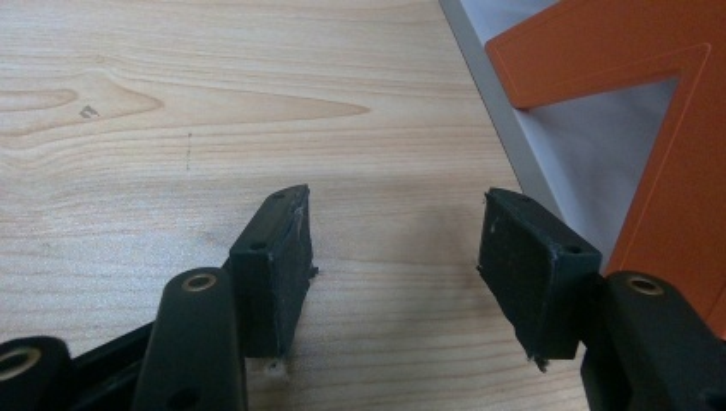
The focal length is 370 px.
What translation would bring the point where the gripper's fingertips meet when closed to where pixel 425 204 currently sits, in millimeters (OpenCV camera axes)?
(11, -8, 12)

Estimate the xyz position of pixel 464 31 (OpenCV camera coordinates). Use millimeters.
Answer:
(47, -81, 172)

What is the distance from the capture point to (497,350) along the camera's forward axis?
0.105m

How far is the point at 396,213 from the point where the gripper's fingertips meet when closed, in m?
0.010

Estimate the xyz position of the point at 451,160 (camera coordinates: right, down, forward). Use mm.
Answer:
(33, -17, 139)

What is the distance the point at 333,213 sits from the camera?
0.117 metres

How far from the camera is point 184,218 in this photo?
4.21 inches

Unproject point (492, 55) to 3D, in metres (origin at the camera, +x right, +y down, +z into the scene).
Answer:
(0.053, -0.062, 0.152)

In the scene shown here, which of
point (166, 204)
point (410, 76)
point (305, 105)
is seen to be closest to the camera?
point (166, 204)

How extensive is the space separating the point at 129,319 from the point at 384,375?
65mm

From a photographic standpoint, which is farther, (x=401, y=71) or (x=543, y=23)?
(x=401, y=71)

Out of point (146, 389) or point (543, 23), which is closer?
point (146, 389)

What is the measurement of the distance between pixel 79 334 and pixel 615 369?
0.112 m

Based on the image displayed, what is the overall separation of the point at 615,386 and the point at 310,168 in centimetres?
9.6

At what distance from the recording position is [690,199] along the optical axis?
0.084 m

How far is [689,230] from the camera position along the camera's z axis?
0.084m

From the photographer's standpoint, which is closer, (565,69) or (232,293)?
(232,293)

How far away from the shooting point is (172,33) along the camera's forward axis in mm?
144

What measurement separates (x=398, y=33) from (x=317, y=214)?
0.345ft

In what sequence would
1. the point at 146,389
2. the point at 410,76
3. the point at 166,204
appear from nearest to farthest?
the point at 146,389, the point at 166,204, the point at 410,76

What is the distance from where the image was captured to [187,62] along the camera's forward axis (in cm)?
13.7

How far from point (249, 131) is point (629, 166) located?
14.2 centimetres

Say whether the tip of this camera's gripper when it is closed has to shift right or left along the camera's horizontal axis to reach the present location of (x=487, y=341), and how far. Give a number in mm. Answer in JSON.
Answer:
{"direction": "right", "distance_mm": 26}

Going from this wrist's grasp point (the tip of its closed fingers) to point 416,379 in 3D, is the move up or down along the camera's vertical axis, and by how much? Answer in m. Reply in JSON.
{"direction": "down", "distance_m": 0.038}

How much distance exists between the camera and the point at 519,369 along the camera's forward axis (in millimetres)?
103

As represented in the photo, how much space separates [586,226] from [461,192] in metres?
0.041

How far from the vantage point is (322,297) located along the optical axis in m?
0.103
